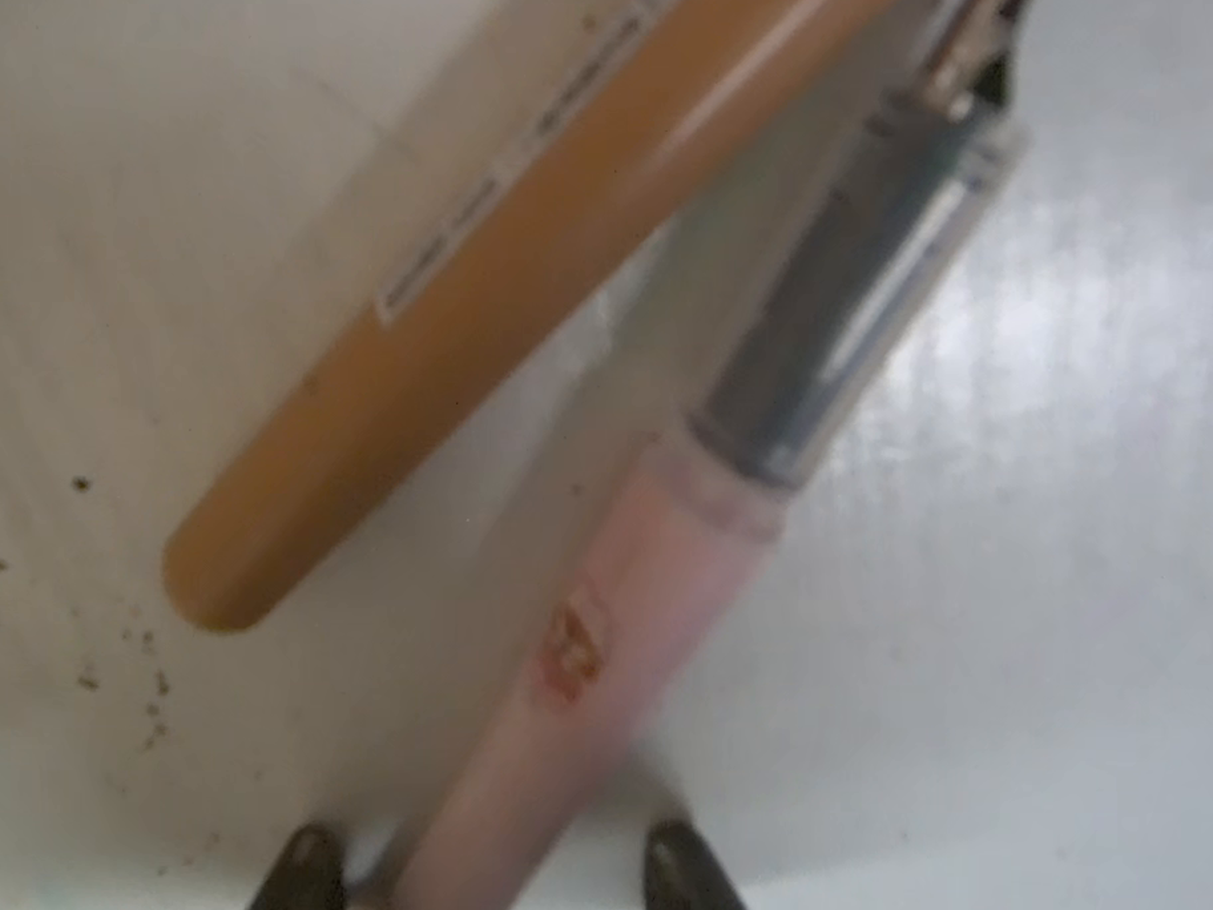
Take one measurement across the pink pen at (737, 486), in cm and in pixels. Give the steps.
True span: about 1.1 cm
Edge pixels: (661, 436), (783, 517)
Apparent span = sqrt((783 - 661)^2 + (517 - 436)^2) = 146 px
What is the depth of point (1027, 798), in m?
0.088
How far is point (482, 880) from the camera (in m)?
0.084
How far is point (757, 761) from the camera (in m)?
0.087
